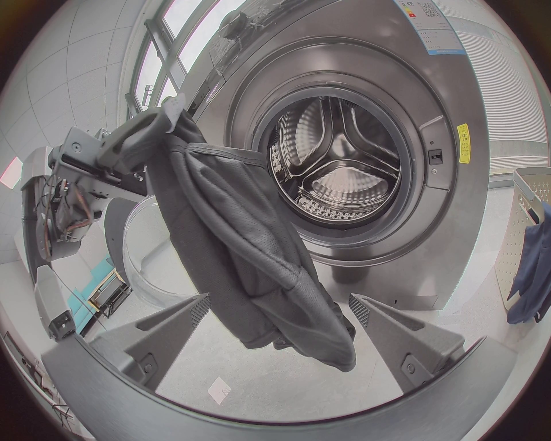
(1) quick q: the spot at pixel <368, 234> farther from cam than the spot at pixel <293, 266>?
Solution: Yes
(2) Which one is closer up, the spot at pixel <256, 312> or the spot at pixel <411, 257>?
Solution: The spot at pixel <256, 312>
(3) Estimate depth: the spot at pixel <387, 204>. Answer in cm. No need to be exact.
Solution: 27 cm
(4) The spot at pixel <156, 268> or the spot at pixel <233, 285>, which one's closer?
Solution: The spot at pixel <233, 285>
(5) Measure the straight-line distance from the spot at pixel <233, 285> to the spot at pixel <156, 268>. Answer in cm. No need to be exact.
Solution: 36 cm
